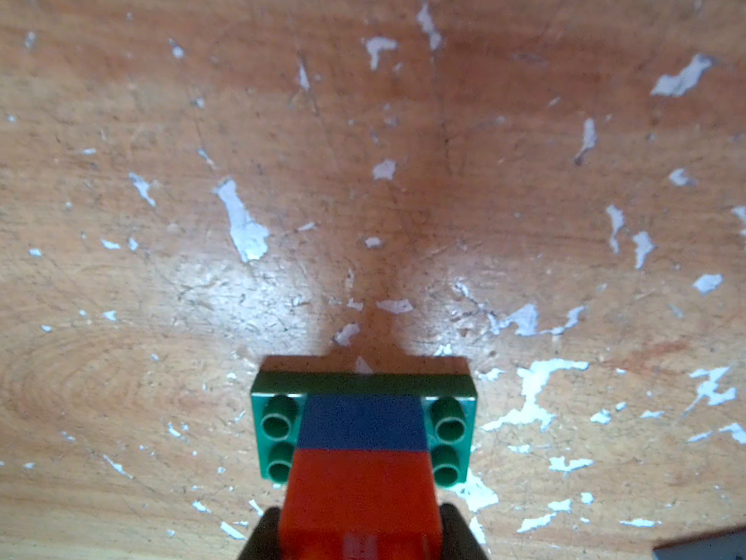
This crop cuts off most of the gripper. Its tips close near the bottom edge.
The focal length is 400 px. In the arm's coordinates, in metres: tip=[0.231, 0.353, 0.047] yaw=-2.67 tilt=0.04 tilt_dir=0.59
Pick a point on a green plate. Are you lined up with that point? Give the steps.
Green plate: pixel (276, 429)
Spot straight below the gripper: (363, 527)
Gap right in the image ≈ -0.025 m
Gap up in the image ≈ 0.006 m
Image right, in the arm's axes = (cos(yaw), sin(yaw)) = (cos(-2.67), sin(-2.67)) = (-0.891, -0.454)
Image up, in the arm's axes = (-sin(yaw), cos(yaw)) = (0.454, -0.891)
Move = gap right × image right + gap up × image up = -0.025 × (-0.891, -0.454) + 0.006 × (0.454, -0.891) = (0.025, 0.006) m
Target = tip + move = (0.231, 0.353) + (0.025, 0.006) = (0.256, 0.359) m
Distance to move = √(0.025² + 0.006²) = 0.026 m
Lined up (within 0.02 m)? 0.026 ≥ 0.02, so no
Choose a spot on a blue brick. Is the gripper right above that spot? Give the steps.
Blue brick: pixel (361, 423)
Spot straight below the gripper: (363, 527)
Gap right in the image ≈ -0.001 m
Gap up in the image ≈ 0.016 m
Image right, in the arm's axes = (cos(yaw), sin(yaw)) = (cos(-2.67), sin(-2.67)) = (-0.891, -0.454)
Image up, in the arm's axes = (-sin(yaw), cos(yaw)) = (0.454, -0.891)
Move = gap right × image right + gap up × image up = -0.001 × (-0.891, -0.454) + 0.016 × (0.454, -0.891) = (0.008, -0.014) m
Target = tip + move = (0.231, 0.353) + (0.008, -0.014) = (0.239, 0.339) m
Distance to move = √(0.008² + (-0.014)²) = 0.016 m
Lined up (within 0.02 m)? 0.016 < 0.02, so yes
